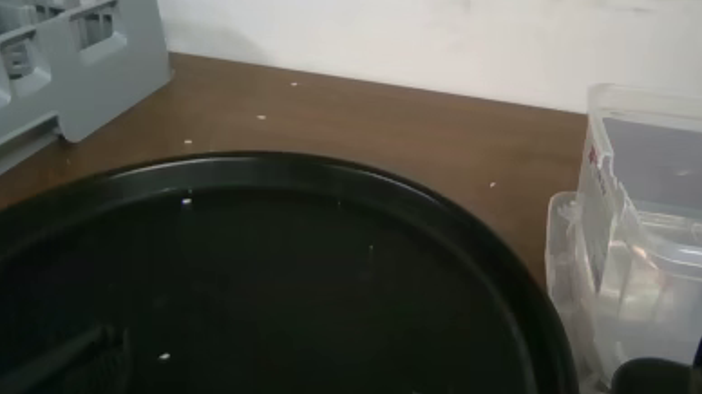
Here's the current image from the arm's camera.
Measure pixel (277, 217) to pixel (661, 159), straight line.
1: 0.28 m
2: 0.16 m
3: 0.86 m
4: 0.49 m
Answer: 1
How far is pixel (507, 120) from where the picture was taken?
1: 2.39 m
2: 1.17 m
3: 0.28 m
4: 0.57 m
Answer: 4
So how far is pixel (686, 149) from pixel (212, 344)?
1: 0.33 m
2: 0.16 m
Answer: 1
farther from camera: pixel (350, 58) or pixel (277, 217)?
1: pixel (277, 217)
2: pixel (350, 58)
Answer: 2
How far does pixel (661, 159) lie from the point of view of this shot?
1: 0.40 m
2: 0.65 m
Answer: 1
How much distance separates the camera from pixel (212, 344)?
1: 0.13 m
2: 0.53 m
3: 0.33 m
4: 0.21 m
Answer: 3
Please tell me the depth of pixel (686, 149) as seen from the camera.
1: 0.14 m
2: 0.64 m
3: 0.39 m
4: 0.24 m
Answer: 3
